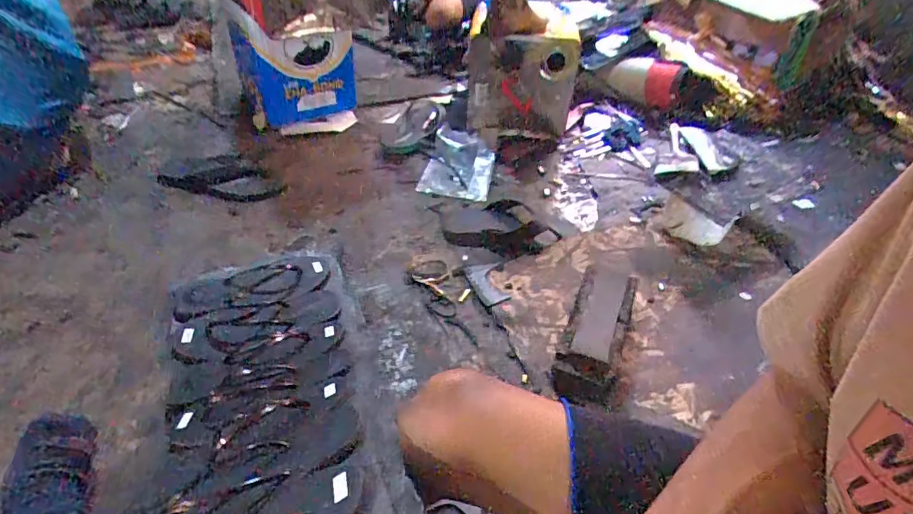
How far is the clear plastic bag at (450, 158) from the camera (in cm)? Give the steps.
Endpoints: (421, 174), (489, 191)
True span: about 15.9 cm
Apparent span = sqrt((489 - 421)^2 + (191 - 174)^2) = 70 px
Focal length: about 500 px
Distance = focal length * true span / apparent span = 500 * 15.9 / 70 = 113.6 cm
